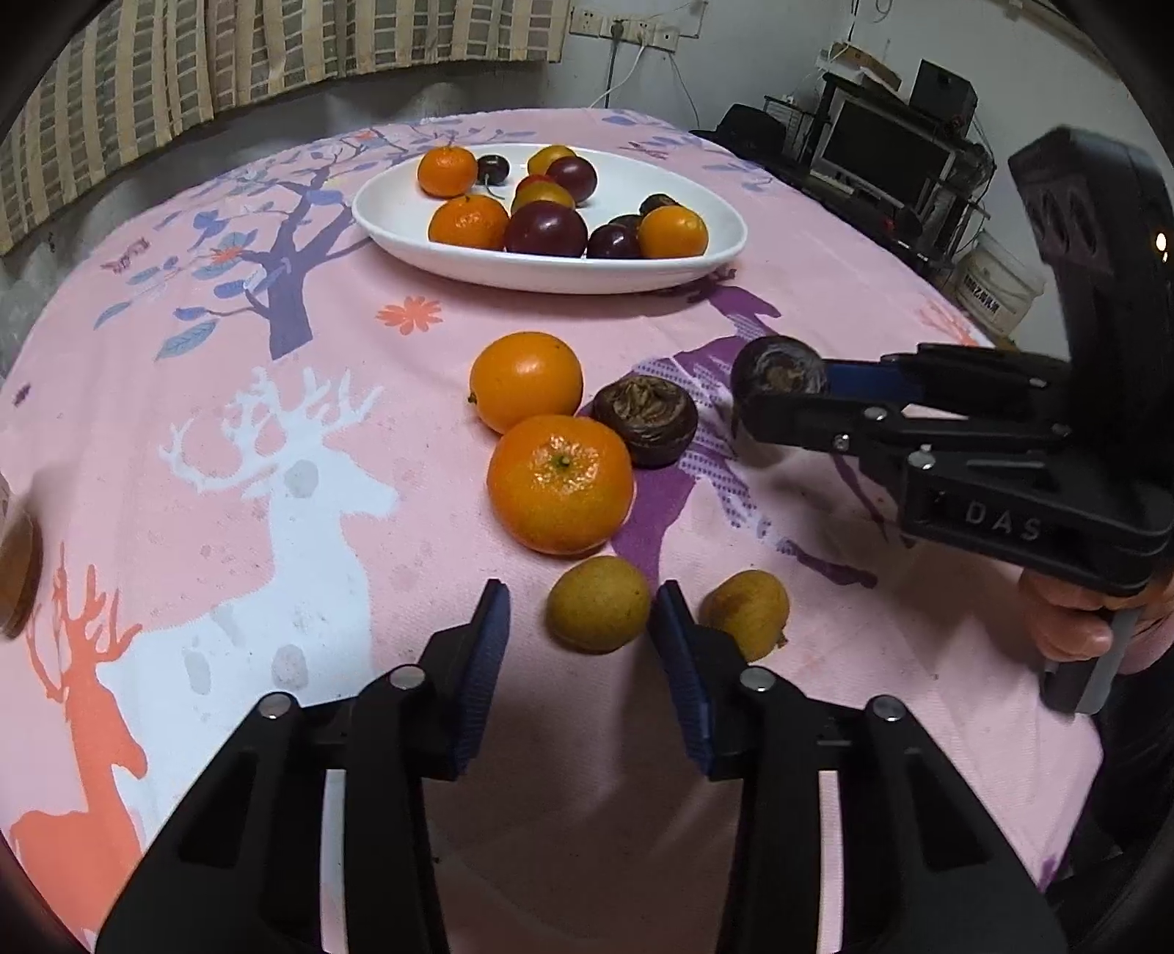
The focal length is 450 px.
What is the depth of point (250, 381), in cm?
15.9
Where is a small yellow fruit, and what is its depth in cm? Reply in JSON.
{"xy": [748, 607], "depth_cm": 11.3}
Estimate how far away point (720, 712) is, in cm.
7.1
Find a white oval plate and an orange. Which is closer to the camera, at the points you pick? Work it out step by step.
White oval plate: at (393, 210), depth ≈ 24.4 cm
Orange: at (560, 481), depth ≈ 11.9 cm
Depths: 11.9 < 24.4
Closer: orange
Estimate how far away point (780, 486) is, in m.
0.17
